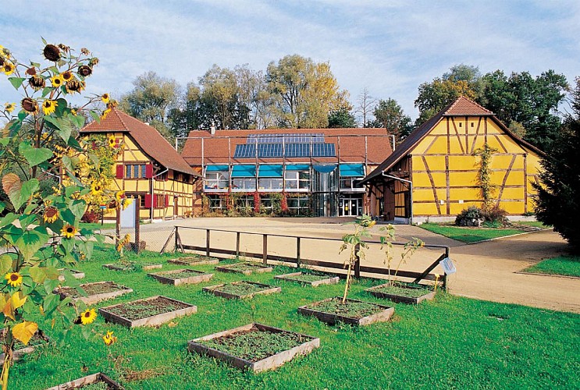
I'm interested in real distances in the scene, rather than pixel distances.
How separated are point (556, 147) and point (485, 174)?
1188cm

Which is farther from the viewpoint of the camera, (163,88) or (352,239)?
(163,88)

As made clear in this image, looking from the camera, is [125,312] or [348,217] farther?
[348,217]

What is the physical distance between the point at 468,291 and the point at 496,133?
66.3 feet

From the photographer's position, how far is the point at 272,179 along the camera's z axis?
37.8 meters

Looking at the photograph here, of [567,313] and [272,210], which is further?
[272,210]

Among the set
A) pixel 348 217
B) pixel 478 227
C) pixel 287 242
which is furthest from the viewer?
pixel 348 217

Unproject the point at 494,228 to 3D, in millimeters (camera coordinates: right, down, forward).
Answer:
(9441, 1567, 21016)

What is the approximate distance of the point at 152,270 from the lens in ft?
33.1

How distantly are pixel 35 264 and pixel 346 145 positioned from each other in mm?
39054

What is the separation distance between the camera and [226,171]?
3847 centimetres

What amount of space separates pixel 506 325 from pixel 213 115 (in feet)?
162

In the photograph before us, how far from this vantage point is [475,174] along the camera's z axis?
2575 centimetres

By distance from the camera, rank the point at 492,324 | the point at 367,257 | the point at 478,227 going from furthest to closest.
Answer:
the point at 478,227 → the point at 367,257 → the point at 492,324

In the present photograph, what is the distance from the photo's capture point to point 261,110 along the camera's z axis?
5112 cm

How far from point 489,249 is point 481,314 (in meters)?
8.76

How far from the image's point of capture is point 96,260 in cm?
1165

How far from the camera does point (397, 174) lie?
2592cm

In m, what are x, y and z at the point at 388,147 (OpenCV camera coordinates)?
(8.68, -4.23, 40.16)

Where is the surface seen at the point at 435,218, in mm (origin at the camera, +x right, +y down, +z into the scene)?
(8107, 1329, 25422)

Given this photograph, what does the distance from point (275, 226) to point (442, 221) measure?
30.2ft

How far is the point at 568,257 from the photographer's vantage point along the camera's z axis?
12.4 m

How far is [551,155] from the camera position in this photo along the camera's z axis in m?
14.0
